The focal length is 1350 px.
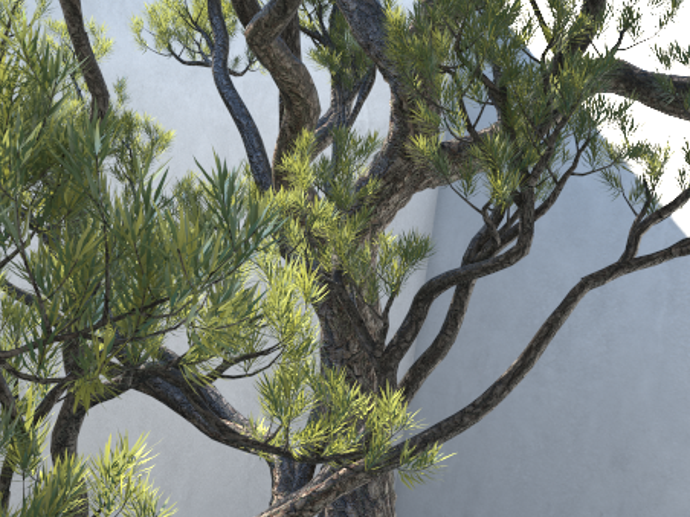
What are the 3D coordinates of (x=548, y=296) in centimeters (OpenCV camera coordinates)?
(90, 17, 610)

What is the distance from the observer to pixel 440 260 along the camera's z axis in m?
6.60

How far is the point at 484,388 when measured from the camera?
6.31 m

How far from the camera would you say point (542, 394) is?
6.06 meters

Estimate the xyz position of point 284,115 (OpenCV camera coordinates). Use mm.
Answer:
(-94, -220, 2082)

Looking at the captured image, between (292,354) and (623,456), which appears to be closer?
(292,354)

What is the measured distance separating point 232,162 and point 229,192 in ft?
16.9

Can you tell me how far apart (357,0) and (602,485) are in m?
3.95

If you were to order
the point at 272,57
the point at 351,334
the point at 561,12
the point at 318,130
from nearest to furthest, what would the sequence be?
the point at 561,12, the point at 272,57, the point at 351,334, the point at 318,130

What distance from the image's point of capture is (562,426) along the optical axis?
5968 millimetres

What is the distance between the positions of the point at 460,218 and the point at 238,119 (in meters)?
4.02

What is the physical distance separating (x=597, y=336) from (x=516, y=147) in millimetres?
4358

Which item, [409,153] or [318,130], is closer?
[409,153]

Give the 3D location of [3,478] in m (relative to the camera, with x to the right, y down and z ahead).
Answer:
(-0.24, 0.15, 0.93)

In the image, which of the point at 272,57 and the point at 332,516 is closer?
the point at 272,57

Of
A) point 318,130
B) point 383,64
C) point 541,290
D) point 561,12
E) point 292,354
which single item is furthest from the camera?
point 541,290

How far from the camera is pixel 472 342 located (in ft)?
21.0

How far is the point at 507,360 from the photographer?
6228 millimetres

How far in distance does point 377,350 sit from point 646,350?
4.05 m

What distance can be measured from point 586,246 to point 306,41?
1521mm

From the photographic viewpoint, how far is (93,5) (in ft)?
17.3

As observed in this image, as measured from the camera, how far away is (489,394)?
1.81 m

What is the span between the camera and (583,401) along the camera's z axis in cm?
590
